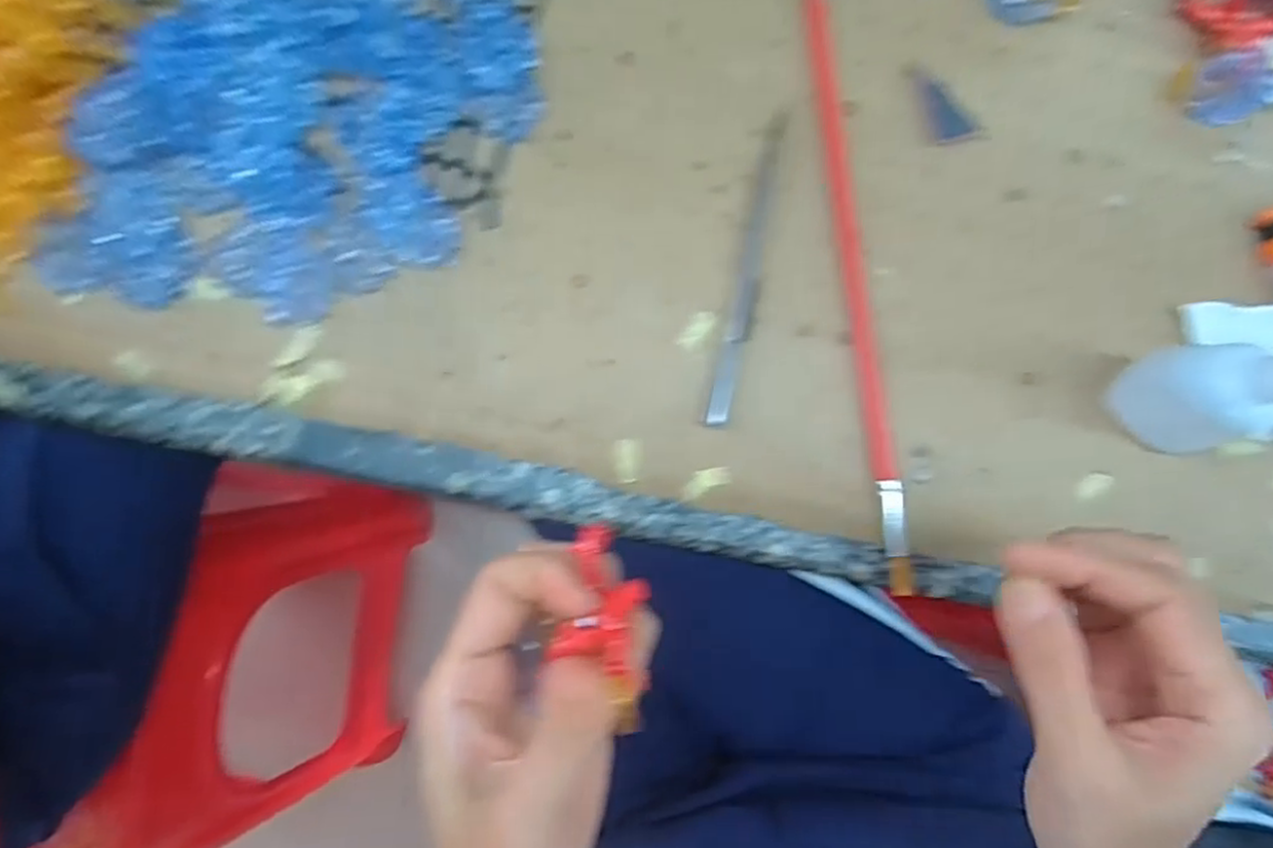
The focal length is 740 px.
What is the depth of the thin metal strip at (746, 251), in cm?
31.5
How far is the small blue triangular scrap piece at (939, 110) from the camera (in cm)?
32.1
